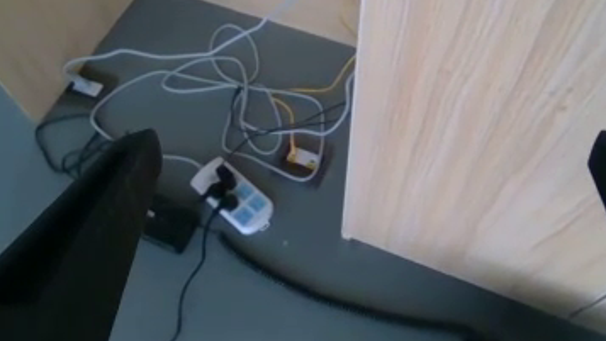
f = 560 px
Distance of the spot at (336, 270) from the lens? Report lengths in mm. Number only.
974
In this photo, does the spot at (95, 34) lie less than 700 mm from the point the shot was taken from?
Nope.
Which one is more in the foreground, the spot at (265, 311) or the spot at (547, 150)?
spot at (547, 150)
